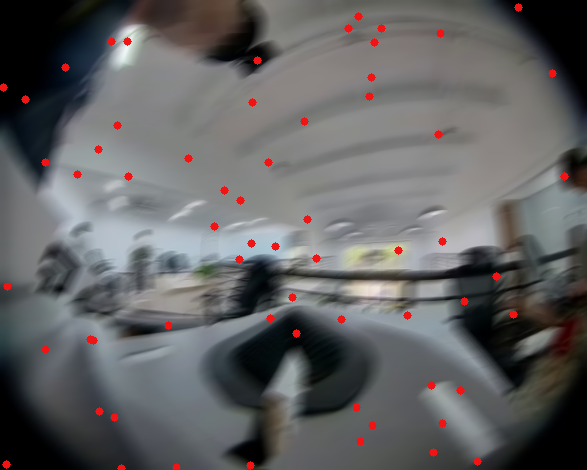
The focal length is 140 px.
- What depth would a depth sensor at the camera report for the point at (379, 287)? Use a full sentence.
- The camera is separated from the point at (379, 287) by 18.9 feet.
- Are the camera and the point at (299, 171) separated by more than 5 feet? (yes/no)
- Yes
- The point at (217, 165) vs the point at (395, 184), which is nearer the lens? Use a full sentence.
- Comparing how far the point at (217, 165) and the point at (395, 184) are from the camera, the nearer is the point at (217, 165).
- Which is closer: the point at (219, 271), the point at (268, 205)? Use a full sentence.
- Checking the point at (219, 271) against the point at (268, 205), the one with less depth is the point at (219, 271).
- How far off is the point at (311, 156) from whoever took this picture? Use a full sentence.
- From the viewpoint of this photo, the point at (311, 156) is 10.3 feet away.
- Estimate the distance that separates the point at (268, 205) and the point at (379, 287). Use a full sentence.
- The distance of the point at (268, 205) from the point at (379, 287) is about 20.0 feet.
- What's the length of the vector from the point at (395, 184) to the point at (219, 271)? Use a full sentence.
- The estimated distance from the point at (219, 271) to the point at (395, 184) is 17.3 feet.
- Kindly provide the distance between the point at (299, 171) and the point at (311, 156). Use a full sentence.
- The direct distance between the point at (299, 171) and the point at (311, 156) works out to 1.7 feet.
